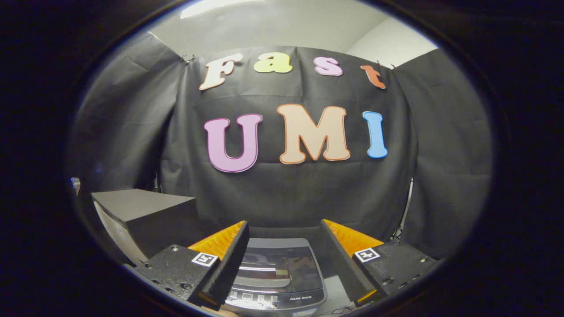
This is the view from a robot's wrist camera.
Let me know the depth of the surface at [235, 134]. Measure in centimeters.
approximately 66.7cm
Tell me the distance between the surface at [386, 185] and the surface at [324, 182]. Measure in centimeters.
approximately 39.0cm
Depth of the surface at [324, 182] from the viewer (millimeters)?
approximately 665mm
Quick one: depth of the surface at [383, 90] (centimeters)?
approximately 70.0cm
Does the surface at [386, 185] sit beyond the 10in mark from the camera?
yes
